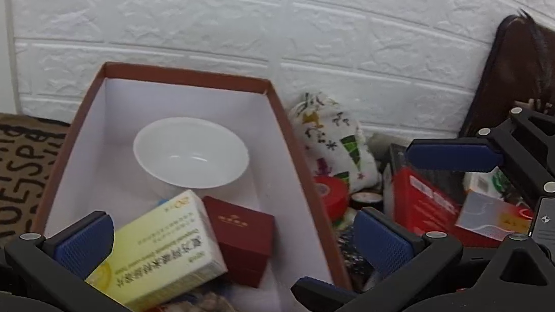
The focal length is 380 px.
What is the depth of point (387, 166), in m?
0.44
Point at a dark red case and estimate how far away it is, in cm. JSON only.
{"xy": [243, 235], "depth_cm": 29.1}
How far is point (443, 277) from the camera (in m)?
0.08
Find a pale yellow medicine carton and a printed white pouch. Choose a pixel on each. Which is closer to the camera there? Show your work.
Pale yellow medicine carton: at (164, 251), depth ≈ 24.6 cm
Printed white pouch: at (332, 133), depth ≈ 43.6 cm
Depths: 24.6 < 43.6
Closer to the camera: pale yellow medicine carton
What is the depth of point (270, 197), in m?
0.36
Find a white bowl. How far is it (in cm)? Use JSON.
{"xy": [192, 154], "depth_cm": 42.6}
